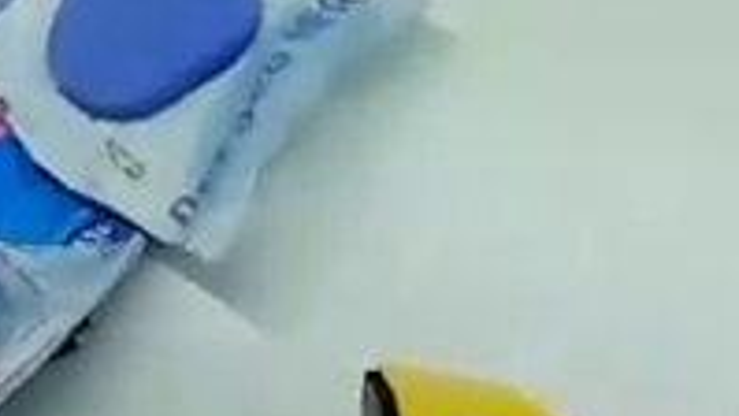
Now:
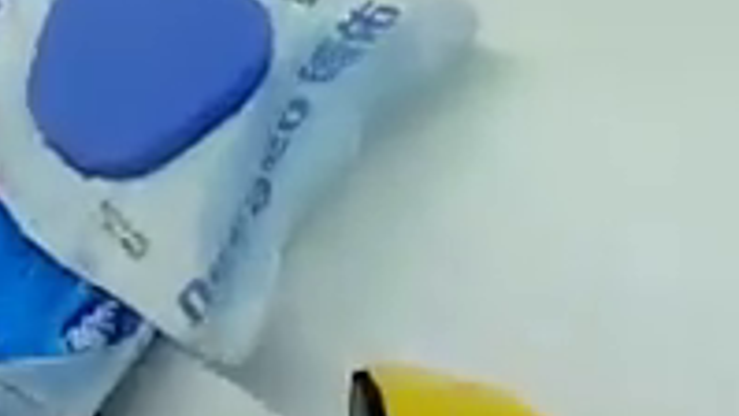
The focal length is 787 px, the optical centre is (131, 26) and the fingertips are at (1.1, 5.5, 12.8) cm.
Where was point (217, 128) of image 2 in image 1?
[211, 79]
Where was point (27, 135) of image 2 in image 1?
[43, 83]
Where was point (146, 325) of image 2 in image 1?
[139, 233]
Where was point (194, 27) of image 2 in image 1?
[196, 0]
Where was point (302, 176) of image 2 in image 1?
[281, 107]
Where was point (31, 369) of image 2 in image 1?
[36, 259]
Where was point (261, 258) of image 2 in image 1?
[241, 172]
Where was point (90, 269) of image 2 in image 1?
[94, 189]
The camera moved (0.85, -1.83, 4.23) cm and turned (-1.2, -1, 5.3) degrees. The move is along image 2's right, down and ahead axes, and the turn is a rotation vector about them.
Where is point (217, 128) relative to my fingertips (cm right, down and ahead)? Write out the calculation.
Same point in image 1: (211, 79)
Lens distortion: small
Corrected for the turn = (211, 79) rotated by (1.2, 1, -5.3) degrees = (229, 54)
Shift in y = 54 - 128 = -74 px
Pixels from centre = 54 - 26 = 28 px
Depth = (focal length * move down - pixels from centre * move ahead) / shift = (787 * (-1.83) - 28 * 4.23) / (-74) = (-1440.21 - 118.44) / (-74) = -1558.65 / (-74) = 21.1 cm
Right of the camera = (x - centre x) * depth / focal length = (217 - 131) * 21.1 / 787 = 2.3 cm
Down from the camera = (y - centre y) * depth / focal length = (128 - 26) * 21.1 / 787 = 2.7 cm
Offset = (right, down, depth) - fingertips = (2.3, 2.7, 21.1) - (1.1, 5.5, 12.8) = (1.2, -2.8, 8.3) cm
If I closed now, would that point be between the fingertips? no
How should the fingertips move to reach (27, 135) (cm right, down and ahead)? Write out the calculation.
Same point in image 1: (43, 83)
Lens distortion: small
Corrected for the turn = (43, 83) rotated by (1.2, 1, -5.3) degrees = (62, 74)
Shift in y = 74 - 135 = -61 px
Pixels from centre = 74 - 26 = 48 px
Depth = (focal length * move down - pixels from centre * move ahead) / shift = (787 * (-1.83) - 48 * 4.23) / (-61) = (-1440.21 - 203.04) / (-61) = -1643.25 / (-61) = 26.9 cm
Right of the camera = (x - centre x) * depth / focal length = (27 - 131) * 26.9 / 787 = -3.6 cm
Down from the camera = (y - centre y) * depth / focal length = (135 - 26) * 26.9 / 787 = 3.7 cm
Offset = (right, down, depth) - fingertips = (-3.6, 3.7, 26.9) - (1.1, 5.5, 12.8) = (-4.7, -1.8, 14.1) cm
If I closed now, would that point be between the fingertips? no
